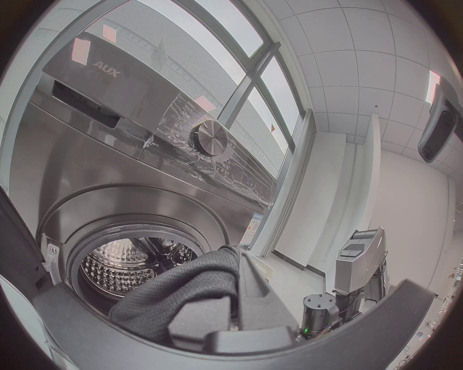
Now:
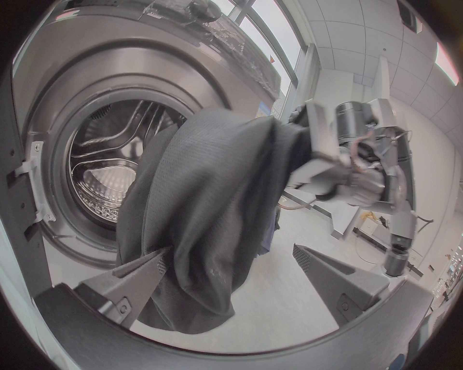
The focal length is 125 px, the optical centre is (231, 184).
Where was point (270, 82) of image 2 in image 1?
[266, 194]
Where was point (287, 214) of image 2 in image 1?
[278, 278]
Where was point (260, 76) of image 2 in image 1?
[256, 195]
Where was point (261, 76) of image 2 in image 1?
[256, 195]
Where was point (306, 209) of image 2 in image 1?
[299, 270]
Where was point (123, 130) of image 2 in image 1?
hidden
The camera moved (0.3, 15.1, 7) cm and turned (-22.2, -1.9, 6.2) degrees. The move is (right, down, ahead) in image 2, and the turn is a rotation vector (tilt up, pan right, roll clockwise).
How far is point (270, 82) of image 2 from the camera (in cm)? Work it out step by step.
Match in image 1: (266, 194)
Lens distortion: too large to triangulate
Depth ≈ 26.1 cm
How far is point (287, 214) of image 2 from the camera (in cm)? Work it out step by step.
Match in image 1: (278, 278)
Lens distortion: too large to triangulate
Depth ≈ 152.3 cm
